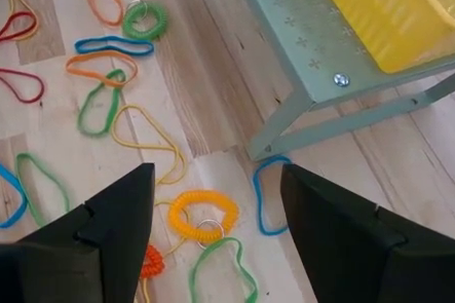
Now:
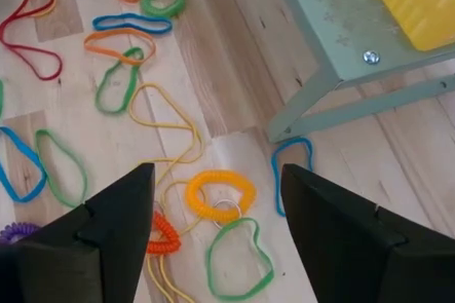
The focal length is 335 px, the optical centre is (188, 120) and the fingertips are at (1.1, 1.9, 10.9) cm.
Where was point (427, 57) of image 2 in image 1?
[395, 78]
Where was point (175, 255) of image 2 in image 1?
[158, 277]
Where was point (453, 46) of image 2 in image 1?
[416, 69]
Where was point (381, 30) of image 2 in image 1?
[350, 53]
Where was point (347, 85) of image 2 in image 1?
[320, 106]
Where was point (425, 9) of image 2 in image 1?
[389, 35]
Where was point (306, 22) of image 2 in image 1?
[279, 45]
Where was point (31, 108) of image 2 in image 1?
[12, 131]
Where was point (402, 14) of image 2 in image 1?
[368, 39]
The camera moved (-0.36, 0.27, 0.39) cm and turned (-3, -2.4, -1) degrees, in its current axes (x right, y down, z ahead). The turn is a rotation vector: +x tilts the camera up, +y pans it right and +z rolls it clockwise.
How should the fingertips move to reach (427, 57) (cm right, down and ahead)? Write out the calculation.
Same point in image 1: (395, 78)
Lens distortion: small
Without the rotation = (395, 78) rotated by (3, 2.4, 1) degrees = (418, 63)
Shift in x = 418 - 427 = -9 px, too small to triangulate
Depth by eye: about 18.1 cm
Right of the camera: about 13.1 cm
Down from the camera: about -3.5 cm
Offset = (right, down, depth) - fingertips = (13.1, -3.5, 18.1) - (1.1, 1.9, 10.9) = (12.0, -5.4, 7.2) cm
Between the fingers? no
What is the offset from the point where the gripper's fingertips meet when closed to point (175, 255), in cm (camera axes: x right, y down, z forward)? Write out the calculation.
Same point in image 1: (158, 277)
Lens distortion: small
Without the rotation = (158, 277) rotated by (3, 2.4, 1) degrees = (170, 255)
Shift in x = 170 - 175 = -5 px, too small to triangulate
Depth by eye: about 26.6 cm
Right of the camera = (x - centre x) * depth / focal length = (175 - 188) * 26.6 / 335 = -1.0 cm
Down from the camera = (y - centre y) * depth / focal length = (255 - 120) * 26.6 / 335 = 10.7 cm
Offset = (right, down, depth) - fingertips = (-1.0, 10.7, 26.6) - (1.1, 1.9, 10.9) = (-2.1, 8.8, 15.7) cm
Between the fingers? no
